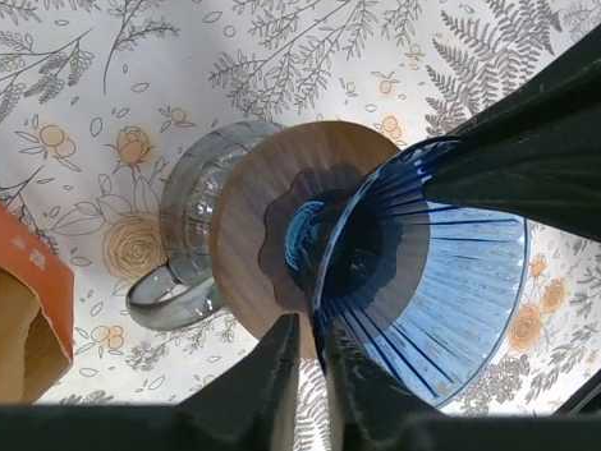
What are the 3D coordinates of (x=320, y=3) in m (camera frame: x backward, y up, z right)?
(-0.306, 0.132, 0.012)

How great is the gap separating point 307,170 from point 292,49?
0.138 metres

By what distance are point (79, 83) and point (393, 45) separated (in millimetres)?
192

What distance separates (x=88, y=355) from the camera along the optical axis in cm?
27.4

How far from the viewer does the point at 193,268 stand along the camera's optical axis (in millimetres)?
259

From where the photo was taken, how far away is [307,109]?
1.021 feet

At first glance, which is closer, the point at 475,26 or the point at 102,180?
the point at 102,180

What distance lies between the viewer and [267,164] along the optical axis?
0.189 metres

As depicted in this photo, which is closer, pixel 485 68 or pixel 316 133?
pixel 316 133

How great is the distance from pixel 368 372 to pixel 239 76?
23.2 cm

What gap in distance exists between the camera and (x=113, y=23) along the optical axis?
260mm

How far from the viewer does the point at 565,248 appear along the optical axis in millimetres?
431

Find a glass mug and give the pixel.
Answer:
[189,192]

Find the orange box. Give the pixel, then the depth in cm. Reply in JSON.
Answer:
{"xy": [27, 275], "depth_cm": 15.9}

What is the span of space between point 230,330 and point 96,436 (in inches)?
11.09

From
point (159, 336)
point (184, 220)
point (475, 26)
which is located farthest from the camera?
point (475, 26)

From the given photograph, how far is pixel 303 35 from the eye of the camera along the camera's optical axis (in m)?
0.304

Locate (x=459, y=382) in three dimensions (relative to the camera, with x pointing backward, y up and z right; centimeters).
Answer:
(-18.1, -5.9, 6.0)

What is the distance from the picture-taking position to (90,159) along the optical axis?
26.3 centimetres
